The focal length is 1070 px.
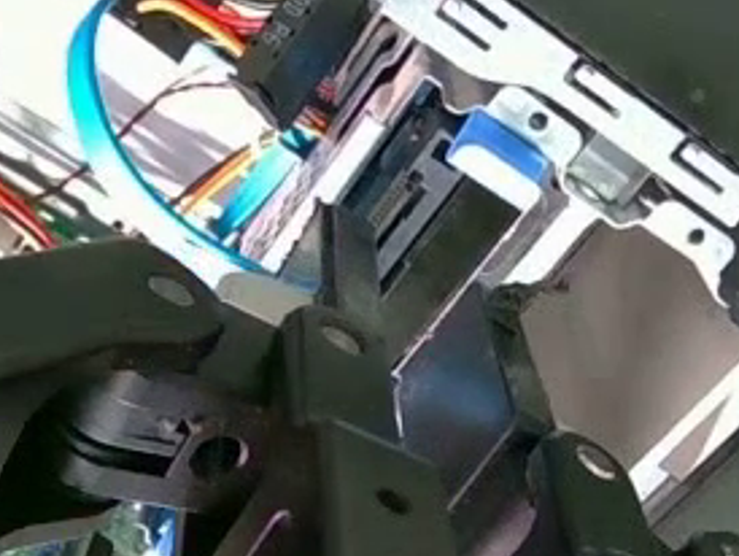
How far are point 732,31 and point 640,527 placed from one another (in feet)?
0.28

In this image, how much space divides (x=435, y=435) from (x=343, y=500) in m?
0.06

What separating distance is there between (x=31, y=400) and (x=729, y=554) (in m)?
0.08

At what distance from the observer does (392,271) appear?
205 millimetres

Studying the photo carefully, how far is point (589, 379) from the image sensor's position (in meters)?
0.30

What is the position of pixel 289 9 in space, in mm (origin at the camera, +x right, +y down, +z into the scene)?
(-11, -38, 156)

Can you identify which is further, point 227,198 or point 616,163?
point 227,198

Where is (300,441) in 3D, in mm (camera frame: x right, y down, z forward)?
(-6, 15, 98)

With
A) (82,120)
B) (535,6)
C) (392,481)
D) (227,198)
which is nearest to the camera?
(392,481)

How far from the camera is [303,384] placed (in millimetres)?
110

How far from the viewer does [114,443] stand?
10.4cm

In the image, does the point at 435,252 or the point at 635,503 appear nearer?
the point at 635,503

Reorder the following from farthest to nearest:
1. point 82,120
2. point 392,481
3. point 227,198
point 227,198
point 82,120
point 392,481

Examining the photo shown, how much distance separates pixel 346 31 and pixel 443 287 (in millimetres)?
61

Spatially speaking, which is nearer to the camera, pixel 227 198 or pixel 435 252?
pixel 435 252

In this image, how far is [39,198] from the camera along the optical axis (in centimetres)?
35.6

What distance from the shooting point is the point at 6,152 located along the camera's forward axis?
357mm

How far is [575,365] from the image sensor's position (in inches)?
12.26

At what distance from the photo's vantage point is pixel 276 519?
95 millimetres

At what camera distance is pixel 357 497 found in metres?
0.09

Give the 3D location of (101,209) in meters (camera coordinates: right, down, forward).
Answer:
(-0.091, -0.023, 0.363)

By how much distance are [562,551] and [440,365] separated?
48 millimetres

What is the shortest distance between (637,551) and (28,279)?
6.7 centimetres
